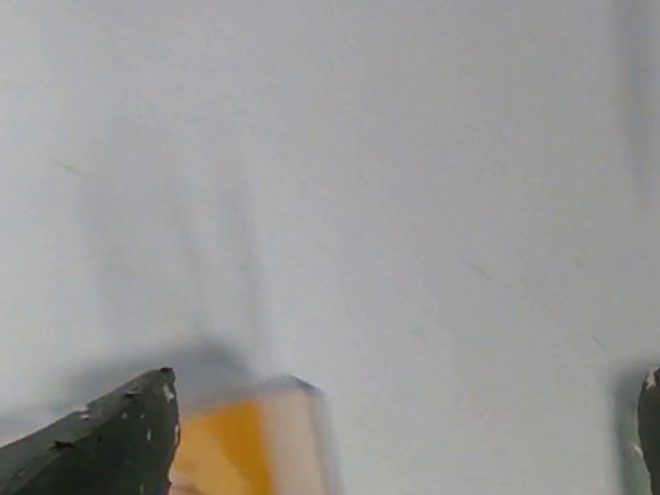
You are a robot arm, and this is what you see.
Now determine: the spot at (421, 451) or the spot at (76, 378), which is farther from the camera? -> The spot at (421, 451).
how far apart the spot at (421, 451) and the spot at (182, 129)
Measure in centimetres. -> Approx. 15 cm.
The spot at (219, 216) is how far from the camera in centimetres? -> Approx. 29 cm.
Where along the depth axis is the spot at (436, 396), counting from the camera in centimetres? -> Approx. 31 cm.
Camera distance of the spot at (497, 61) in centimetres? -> Approx. 34 cm.
